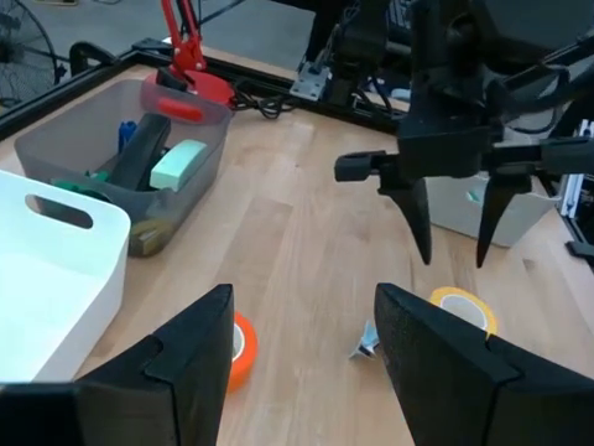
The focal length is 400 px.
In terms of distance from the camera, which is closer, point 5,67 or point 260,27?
point 5,67

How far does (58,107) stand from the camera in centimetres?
52.2

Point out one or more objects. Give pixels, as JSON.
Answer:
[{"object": "yellow roll", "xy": [464, 307]}]

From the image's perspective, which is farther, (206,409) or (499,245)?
(499,245)

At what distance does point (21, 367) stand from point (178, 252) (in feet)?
0.52

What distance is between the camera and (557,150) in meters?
0.28

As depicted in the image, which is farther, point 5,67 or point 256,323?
point 5,67

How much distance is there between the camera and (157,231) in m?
0.35

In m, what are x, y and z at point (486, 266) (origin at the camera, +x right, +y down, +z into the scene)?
(0.215, 0.050, 0.473)

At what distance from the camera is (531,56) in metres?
0.23

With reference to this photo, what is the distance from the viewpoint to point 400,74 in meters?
0.93

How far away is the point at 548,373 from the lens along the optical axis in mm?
63

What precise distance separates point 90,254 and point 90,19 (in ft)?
12.80

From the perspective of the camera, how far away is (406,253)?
457 mm

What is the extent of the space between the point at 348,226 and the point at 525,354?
40.2cm

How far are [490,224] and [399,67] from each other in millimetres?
698

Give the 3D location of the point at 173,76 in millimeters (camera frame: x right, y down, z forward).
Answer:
(-179, -213, 570)

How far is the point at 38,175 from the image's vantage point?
315 mm
